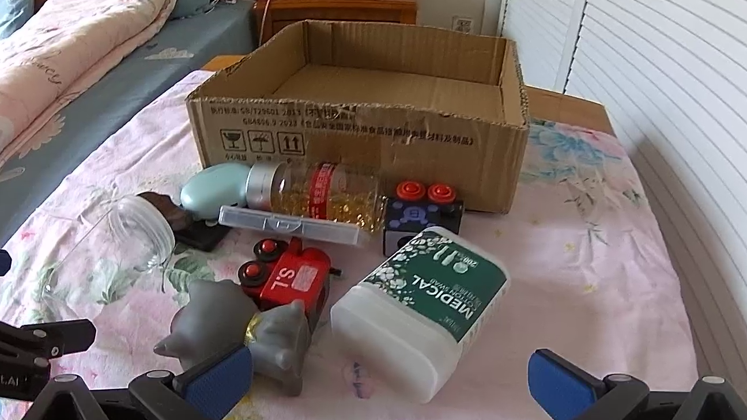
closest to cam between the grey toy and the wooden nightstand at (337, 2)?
The grey toy.
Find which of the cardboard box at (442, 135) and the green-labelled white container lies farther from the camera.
The cardboard box.
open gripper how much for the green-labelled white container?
0.061 m.
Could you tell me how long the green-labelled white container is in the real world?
0.087 m.
